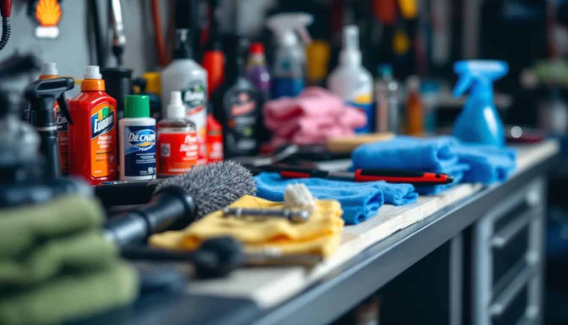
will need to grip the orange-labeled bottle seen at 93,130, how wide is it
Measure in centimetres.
About 6.5 cm, judging by the image.
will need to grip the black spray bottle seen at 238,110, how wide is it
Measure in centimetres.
About 8.8 cm, judging by the image.
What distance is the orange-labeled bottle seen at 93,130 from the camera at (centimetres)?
That's 128.5 cm.
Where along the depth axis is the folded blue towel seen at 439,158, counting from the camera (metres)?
About 1.465 m.
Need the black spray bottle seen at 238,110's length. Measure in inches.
Probably 8.4 in.
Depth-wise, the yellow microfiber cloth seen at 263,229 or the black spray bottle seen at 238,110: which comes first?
The yellow microfiber cloth, by the look of it.
